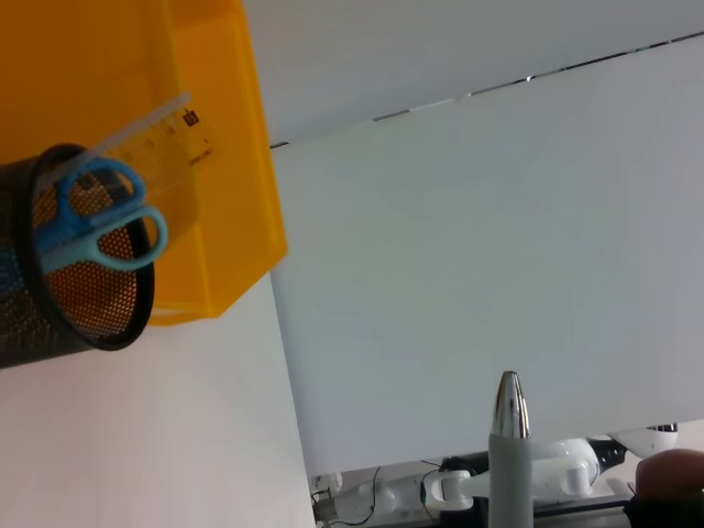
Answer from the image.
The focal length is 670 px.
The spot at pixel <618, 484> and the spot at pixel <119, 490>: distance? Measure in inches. 72.0 inches or so.
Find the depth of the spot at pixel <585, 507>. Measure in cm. The camera is 183.7 centimetres from the spot at pixel <585, 507>.
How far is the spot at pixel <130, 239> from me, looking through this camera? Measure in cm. Roughly 30.3 centimetres.
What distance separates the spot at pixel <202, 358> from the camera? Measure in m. Approximately 0.569 metres.
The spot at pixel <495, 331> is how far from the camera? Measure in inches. About 29.4 inches from the camera.
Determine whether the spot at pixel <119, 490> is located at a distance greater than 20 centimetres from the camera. Yes.
